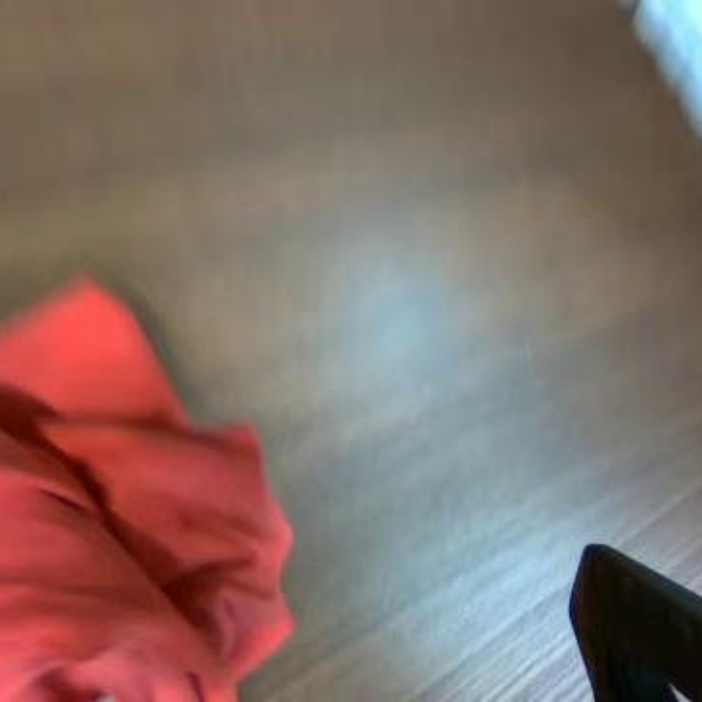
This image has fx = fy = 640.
The red cloth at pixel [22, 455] — how far ahead of the fingertips along the approach axis? No need to be exact. ~12 centimeters
Figure out whether the red cloth lies left or right of the hand. left
